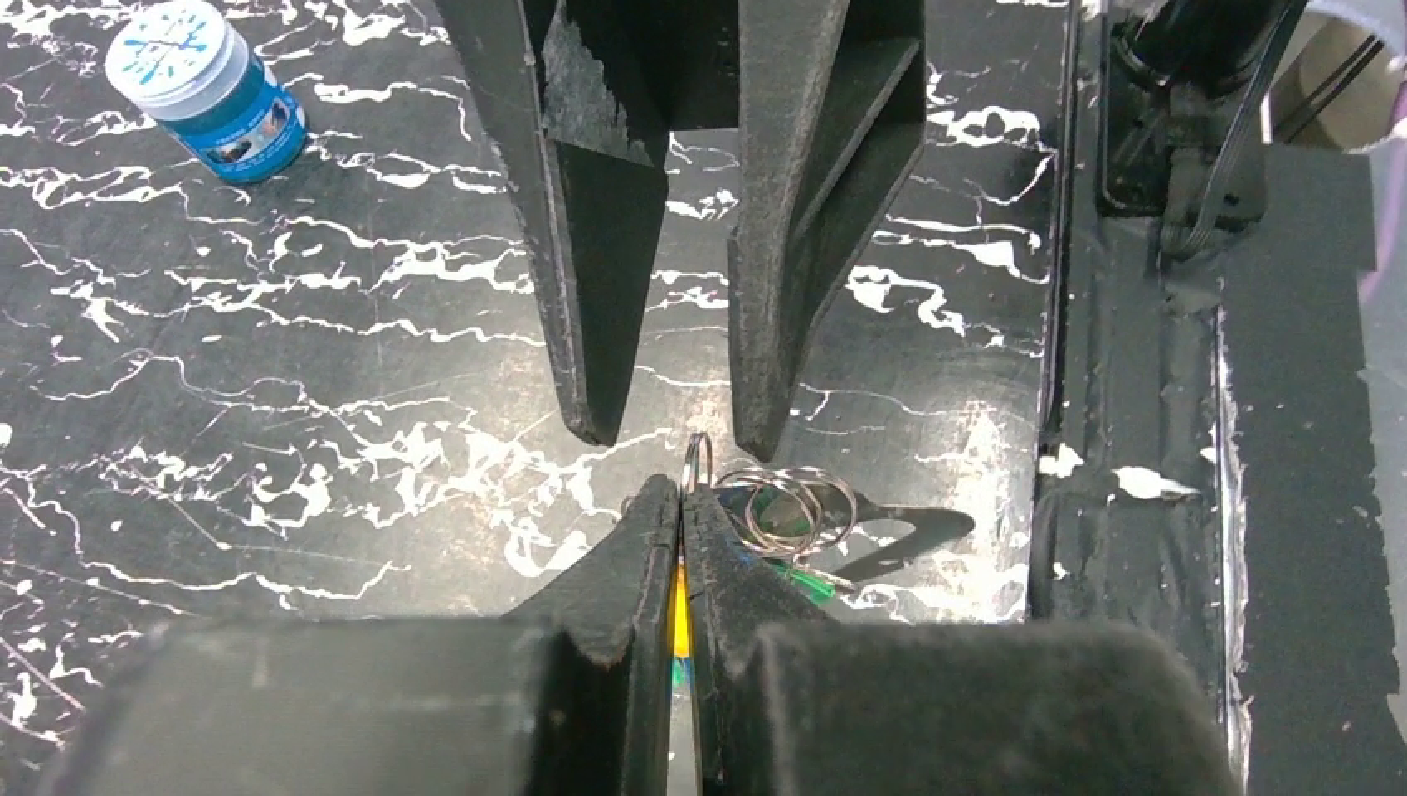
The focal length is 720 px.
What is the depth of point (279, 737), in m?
0.030
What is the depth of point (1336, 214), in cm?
32.3
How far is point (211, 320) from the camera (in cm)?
38.1
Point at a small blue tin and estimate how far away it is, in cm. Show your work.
Location: (188, 70)
Edge pixels: (173, 134), (248, 48)
Apparent size = sqrt((248 - 173)^2 + (134 - 48)^2) = 114 px
True size ≈ 6.0 cm
Distance = focal length * true size / apparent size = 720 * 6.0 / 114 = 37.9 cm
